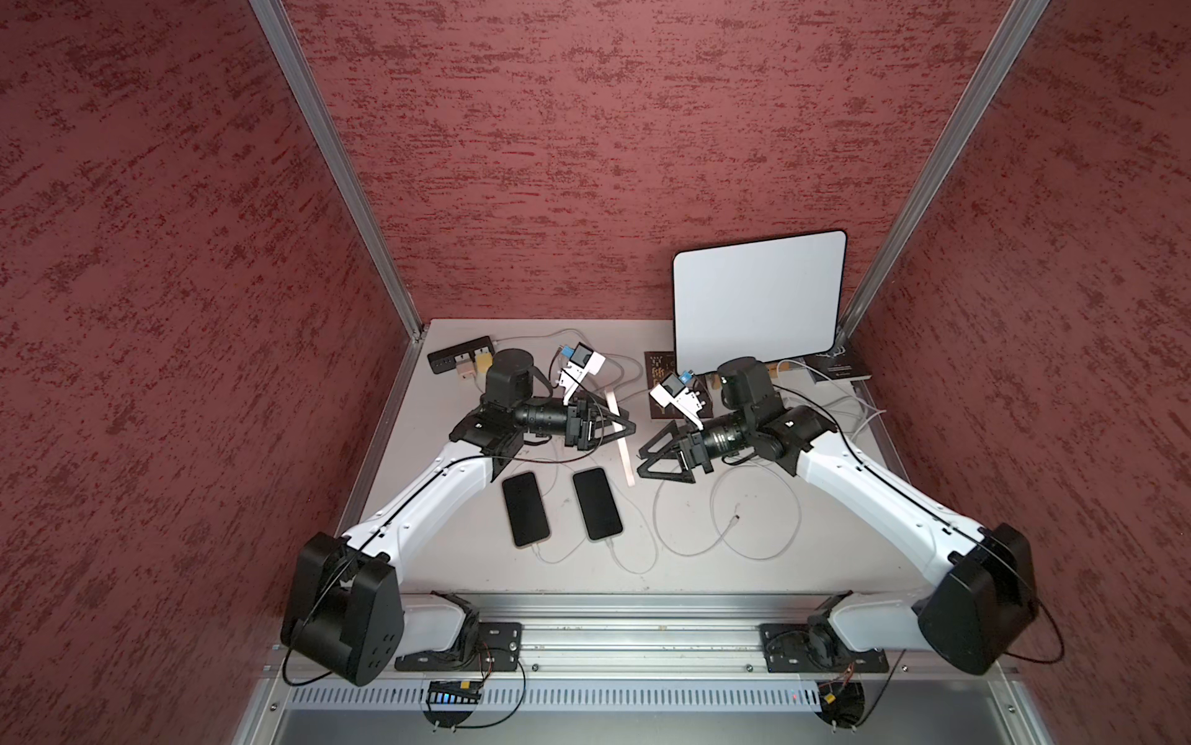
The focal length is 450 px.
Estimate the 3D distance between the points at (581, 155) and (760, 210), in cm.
40.9
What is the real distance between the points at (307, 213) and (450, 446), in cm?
58.5
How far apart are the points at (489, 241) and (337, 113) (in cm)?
36.3
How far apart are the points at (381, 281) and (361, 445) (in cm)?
39.9
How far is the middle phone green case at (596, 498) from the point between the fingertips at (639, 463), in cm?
27.2
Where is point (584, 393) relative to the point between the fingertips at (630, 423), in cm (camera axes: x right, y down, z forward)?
-7.3, -4.4, 2.0
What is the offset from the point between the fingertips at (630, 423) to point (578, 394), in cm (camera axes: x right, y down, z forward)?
-8.1, -4.4, 0.7
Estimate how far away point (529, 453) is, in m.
0.995
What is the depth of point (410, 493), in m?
0.495
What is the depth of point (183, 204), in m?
0.586
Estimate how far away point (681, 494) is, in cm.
93.4
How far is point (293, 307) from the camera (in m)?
0.790
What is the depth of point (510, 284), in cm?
115.9
